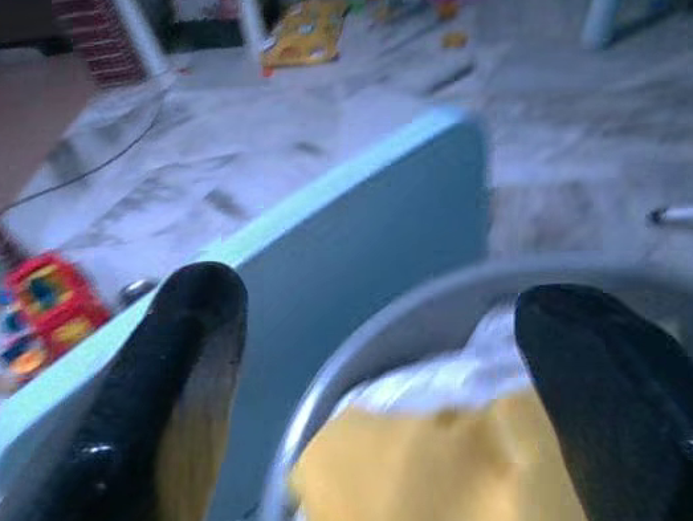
<question>Give me the depth of the surface at (184, 184). (in mm) Return JSON.</question>
<answer>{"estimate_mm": 1385}</answer>
<question>Need to know how much deeper the surface at (412, 354) is than the surface at (172, 276). (in mm) Return JSON.</question>
<answer>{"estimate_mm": 244}</answer>
<question>The surface at (153, 255): less than 2000 mm from camera? Return JSON.</question>
<answer>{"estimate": true}</answer>
